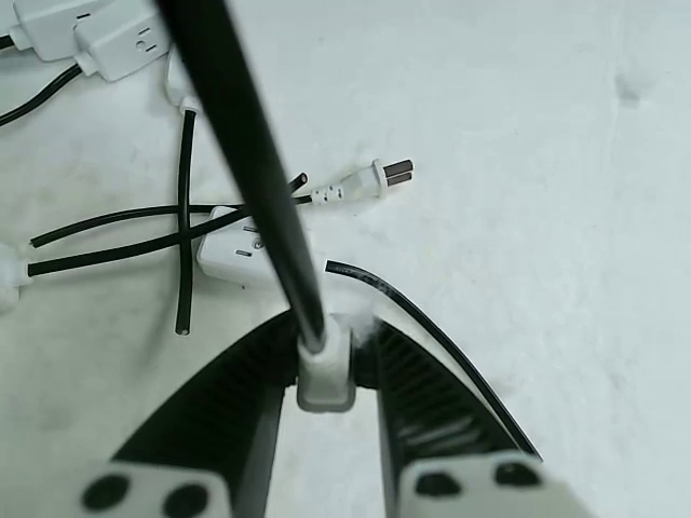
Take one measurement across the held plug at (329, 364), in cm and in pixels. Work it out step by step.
True size ~ 1.3 cm
Edges: (298, 364), (350, 364)
Size in pixels = 350 - 298 = 52 px
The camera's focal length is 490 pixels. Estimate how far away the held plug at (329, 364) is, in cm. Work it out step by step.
Distance from the camera = focal length * true size / size in pixels = 490 * 1.3 / 52 = 12.2 cm
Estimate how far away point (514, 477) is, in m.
0.077
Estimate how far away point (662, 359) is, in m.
0.232
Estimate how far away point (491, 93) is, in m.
0.281
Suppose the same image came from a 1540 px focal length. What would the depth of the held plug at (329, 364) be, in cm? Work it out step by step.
Distance from the camera = focal length * true size / size in pixels = 1540 * 1.3 / 52 = 38.5 cm
